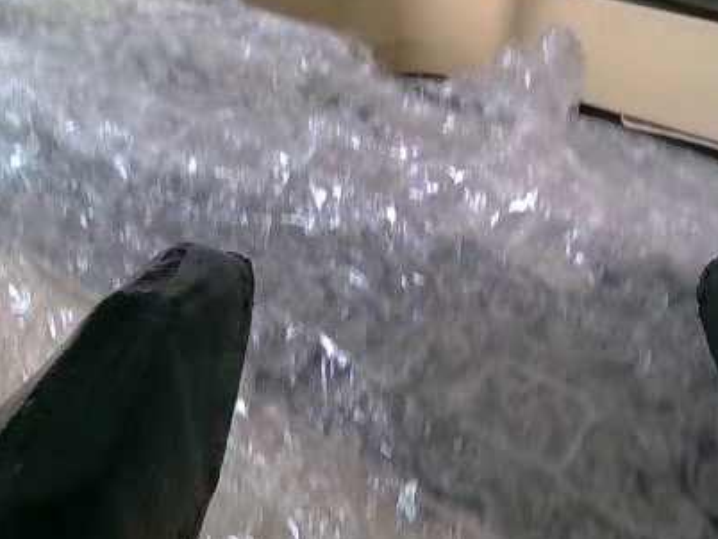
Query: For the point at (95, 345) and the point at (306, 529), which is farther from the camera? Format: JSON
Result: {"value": "point at (306, 529)"}
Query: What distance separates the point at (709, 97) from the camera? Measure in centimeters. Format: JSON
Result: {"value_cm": 42}
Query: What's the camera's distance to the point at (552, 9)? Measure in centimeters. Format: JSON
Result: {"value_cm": 45}
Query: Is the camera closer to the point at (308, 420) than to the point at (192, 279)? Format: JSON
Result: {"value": false}
